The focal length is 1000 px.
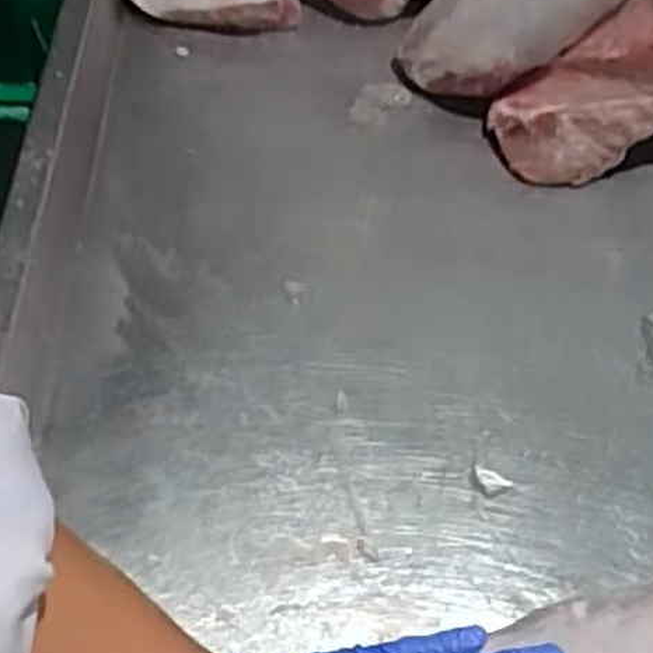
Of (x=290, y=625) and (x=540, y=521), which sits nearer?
(x=290, y=625)

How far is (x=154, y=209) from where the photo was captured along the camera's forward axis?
2.461ft

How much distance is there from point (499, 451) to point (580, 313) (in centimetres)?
14.2

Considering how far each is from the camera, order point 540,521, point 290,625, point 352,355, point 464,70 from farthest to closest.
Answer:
point 464,70 → point 352,355 → point 540,521 → point 290,625

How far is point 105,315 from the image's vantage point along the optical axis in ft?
2.27

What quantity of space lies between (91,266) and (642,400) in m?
0.40

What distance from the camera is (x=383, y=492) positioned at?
0.61 meters

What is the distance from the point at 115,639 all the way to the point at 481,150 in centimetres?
56.6

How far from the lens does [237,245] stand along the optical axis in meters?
0.73

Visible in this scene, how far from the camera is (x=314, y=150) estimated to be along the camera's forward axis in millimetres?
802

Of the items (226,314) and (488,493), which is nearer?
(488,493)

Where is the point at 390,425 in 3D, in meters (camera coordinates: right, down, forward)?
(0.041, 0.064, 0.646)

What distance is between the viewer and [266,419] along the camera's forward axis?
2.094 feet

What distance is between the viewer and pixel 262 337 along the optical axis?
68.2 centimetres

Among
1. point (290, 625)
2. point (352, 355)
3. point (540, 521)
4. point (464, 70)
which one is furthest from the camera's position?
point (464, 70)

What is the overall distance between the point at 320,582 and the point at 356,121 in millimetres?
410

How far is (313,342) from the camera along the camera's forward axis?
68.0 centimetres

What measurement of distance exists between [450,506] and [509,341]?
144mm

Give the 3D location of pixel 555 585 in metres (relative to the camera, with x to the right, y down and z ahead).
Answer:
(0.134, 0.151, 0.582)

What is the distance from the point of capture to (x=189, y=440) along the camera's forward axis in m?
0.62

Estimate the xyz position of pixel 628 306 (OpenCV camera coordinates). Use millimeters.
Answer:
(218, -14, 731)

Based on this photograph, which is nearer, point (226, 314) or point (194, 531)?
point (194, 531)

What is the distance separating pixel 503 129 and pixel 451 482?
0.34 m
